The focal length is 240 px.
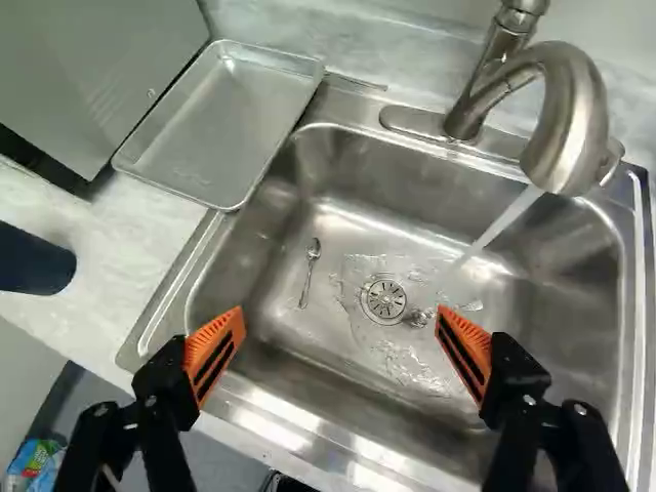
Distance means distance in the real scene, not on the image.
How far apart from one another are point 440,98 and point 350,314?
44.3cm

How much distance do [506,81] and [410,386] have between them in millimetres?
492

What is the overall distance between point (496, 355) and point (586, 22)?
46.9 cm

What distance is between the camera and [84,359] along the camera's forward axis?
0.30 m

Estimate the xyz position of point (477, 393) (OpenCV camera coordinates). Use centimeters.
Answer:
(7.4, 7.2, 12.8)

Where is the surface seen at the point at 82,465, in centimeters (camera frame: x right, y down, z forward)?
(-8.8, 7.2, 7.9)

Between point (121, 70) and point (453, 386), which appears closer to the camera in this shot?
point (121, 70)

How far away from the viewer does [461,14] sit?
34.3 centimetres

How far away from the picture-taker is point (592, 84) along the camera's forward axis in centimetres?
15.8

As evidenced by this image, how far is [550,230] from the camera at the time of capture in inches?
16.48

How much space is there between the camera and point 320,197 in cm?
56.0

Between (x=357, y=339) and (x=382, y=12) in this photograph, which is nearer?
(x=382, y=12)

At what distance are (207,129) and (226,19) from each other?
0.22m

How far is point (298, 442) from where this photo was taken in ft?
0.89

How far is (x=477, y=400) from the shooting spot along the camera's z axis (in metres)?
0.13

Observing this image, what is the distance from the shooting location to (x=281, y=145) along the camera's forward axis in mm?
385

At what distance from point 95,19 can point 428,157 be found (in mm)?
486

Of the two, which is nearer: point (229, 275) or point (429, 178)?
point (229, 275)

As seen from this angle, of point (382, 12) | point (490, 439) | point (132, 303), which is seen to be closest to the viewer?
point (132, 303)

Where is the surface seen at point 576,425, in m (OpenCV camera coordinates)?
(0.094, 0.066, 0.092)

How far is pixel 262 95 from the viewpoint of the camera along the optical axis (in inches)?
17.45

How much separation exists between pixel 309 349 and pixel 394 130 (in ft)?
1.45

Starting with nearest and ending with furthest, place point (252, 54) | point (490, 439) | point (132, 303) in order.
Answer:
point (132, 303)
point (490, 439)
point (252, 54)
